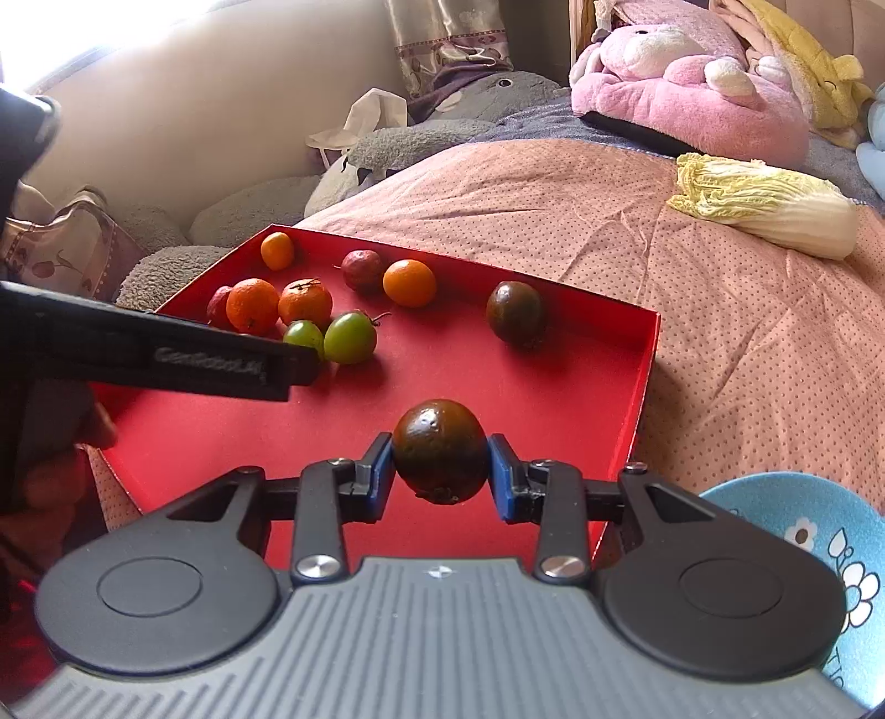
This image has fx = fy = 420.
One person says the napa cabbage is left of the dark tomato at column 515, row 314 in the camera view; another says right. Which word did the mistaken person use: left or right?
Left.
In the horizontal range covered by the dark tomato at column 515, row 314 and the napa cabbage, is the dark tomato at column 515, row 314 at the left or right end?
Left.
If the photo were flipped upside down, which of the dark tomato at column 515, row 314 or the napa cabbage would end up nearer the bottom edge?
The napa cabbage.
